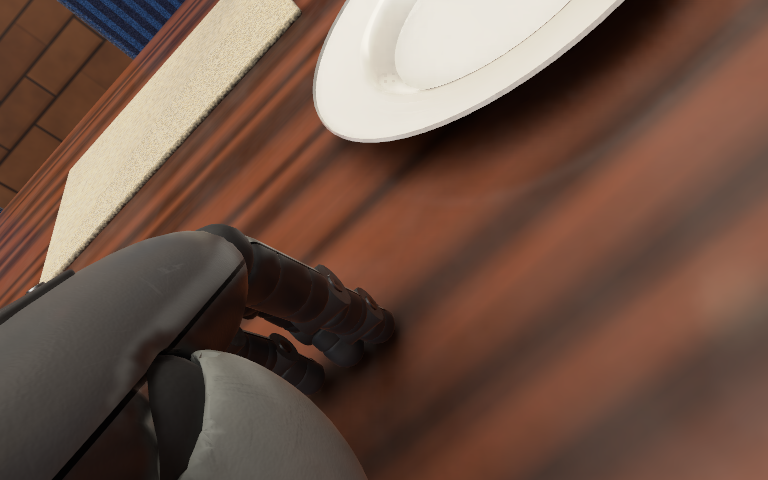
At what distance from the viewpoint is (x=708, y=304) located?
126 millimetres

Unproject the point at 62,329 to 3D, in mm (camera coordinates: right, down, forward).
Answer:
(-37, 10, 69)

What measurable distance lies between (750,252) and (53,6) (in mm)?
2200

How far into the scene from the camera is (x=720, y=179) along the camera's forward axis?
0.140m

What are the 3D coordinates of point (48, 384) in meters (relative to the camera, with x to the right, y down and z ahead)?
(-0.035, 0.015, 0.061)

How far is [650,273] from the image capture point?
0.139m

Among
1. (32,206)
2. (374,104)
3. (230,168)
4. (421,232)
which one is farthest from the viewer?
(32,206)

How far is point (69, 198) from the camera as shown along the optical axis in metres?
0.561

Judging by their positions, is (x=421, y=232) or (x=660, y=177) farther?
(x=421, y=232)

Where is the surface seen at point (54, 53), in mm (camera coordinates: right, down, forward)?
(-1080, -611, 1939)

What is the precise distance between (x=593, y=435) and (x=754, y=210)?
0.061 meters

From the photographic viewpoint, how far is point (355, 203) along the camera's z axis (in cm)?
23.8

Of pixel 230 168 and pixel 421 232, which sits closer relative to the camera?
pixel 421 232

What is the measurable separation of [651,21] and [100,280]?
0.174 m

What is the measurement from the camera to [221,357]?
79 mm

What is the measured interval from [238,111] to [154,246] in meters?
0.312

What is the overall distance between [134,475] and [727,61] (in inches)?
6.55

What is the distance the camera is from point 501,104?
0.689 feet

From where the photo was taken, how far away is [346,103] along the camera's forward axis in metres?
0.249

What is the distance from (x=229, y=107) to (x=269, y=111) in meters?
0.067

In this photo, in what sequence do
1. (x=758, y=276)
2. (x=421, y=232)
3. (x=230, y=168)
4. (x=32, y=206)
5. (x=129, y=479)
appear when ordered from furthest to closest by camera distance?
(x=32, y=206) → (x=230, y=168) → (x=421, y=232) → (x=758, y=276) → (x=129, y=479)

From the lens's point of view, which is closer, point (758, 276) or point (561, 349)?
point (758, 276)

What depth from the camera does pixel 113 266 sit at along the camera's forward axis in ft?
0.285
